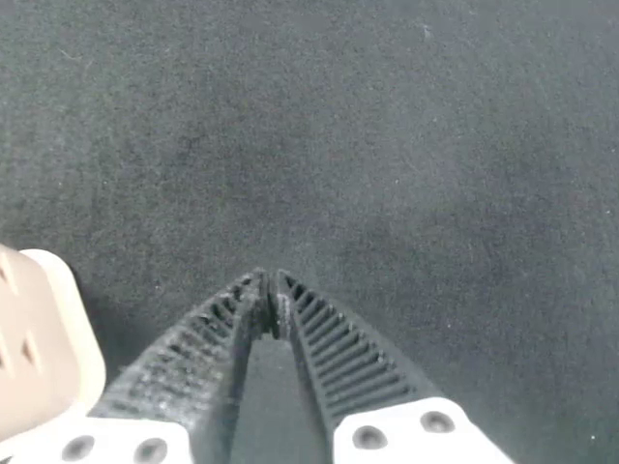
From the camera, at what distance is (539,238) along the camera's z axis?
0.676ft

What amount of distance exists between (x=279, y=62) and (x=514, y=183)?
0.128 meters

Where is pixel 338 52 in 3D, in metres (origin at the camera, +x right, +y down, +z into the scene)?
(0.017, -0.087, 0.222)

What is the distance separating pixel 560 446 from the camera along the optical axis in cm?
18.6

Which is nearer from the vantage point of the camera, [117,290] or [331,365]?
[331,365]

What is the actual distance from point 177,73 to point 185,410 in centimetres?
17.4

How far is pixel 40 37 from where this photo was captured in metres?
0.213

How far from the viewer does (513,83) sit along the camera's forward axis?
0.223m

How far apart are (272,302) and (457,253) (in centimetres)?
11.0

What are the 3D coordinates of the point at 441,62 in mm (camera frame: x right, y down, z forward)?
(70, -83, 224)

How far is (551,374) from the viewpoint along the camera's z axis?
19.2 centimetres

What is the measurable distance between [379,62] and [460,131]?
5.3 centimetres

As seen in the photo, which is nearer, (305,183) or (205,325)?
(205,325)

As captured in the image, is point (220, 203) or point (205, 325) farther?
point (220, 203)

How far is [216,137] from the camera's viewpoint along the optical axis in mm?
205

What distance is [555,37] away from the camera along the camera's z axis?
0.231 meters

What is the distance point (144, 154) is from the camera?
0.661 ft

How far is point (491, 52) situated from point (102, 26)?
0.196 metres

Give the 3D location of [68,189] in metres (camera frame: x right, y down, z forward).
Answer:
(-0.104, -0.016, 0.195)

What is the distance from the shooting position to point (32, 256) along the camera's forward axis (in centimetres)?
17.9

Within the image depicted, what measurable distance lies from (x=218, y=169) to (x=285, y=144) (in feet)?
0.111
